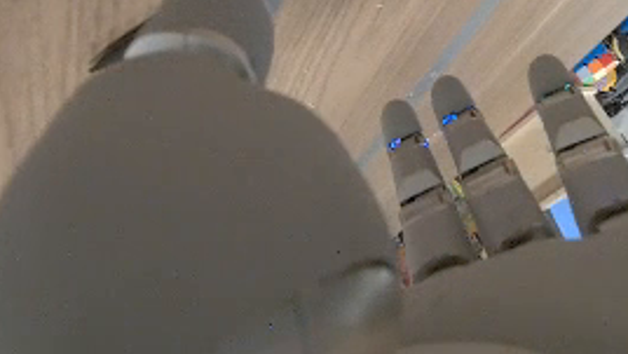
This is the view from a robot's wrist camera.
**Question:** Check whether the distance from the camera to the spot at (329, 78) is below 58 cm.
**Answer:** yep

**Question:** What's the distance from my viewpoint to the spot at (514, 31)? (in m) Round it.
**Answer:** 0.40 m

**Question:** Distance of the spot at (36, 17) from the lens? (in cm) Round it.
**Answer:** 18 cm

